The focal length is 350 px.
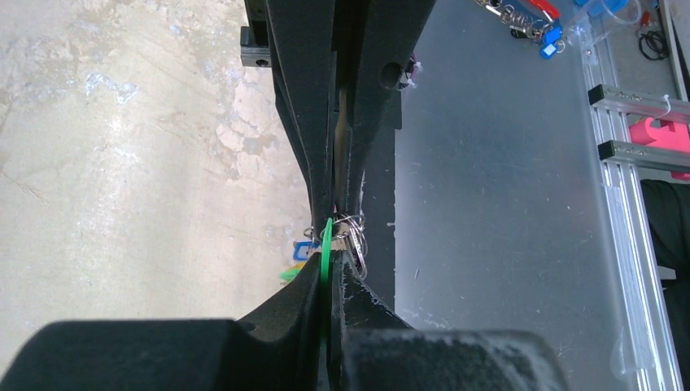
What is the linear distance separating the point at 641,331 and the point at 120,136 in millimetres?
811

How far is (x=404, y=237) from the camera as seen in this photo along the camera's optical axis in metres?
0.485

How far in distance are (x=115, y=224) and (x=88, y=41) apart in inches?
9.52

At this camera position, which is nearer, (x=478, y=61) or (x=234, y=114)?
(x=234, y=114)

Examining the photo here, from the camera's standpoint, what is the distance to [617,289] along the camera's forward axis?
56.5cm

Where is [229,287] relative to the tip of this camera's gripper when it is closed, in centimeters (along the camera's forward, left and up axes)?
(26.7, 13.5, -8.3)

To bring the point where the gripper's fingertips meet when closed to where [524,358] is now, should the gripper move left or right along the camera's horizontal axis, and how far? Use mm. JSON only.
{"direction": "right", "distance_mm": 23}

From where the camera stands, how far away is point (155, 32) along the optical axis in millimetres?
470

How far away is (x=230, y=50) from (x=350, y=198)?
43.4cm

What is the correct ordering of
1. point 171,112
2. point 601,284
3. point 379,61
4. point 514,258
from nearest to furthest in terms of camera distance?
point 379,61 → point 171,112 → point 514,258 → point 601,284

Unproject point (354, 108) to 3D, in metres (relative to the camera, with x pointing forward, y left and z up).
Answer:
(0.129, -0.002, 0.032)

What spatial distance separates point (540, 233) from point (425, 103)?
273 mm

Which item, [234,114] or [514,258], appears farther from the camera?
[514,258]

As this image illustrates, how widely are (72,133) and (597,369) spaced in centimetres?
77.8

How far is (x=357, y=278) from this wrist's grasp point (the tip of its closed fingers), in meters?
0.042

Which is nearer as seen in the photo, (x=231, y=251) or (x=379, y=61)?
(x=379, y=61)

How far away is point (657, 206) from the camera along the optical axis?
2.555 ft

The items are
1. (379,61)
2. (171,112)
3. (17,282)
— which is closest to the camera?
(379,61)

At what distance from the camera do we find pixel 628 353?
0.538m

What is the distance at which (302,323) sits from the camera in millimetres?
76

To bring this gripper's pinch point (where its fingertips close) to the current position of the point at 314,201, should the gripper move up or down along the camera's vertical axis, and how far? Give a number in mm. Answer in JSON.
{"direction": "up", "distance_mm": 22}

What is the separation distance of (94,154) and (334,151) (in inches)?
15.77

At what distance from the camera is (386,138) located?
1.695 feet

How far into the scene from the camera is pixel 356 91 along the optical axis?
0.410 ft

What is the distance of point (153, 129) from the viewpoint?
0.437 metres

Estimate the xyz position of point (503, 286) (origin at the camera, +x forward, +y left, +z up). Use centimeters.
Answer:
(50.7, -22.3, -13.0)

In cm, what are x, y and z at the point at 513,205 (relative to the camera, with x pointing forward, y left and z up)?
(54.9, -25.8, -1.4)
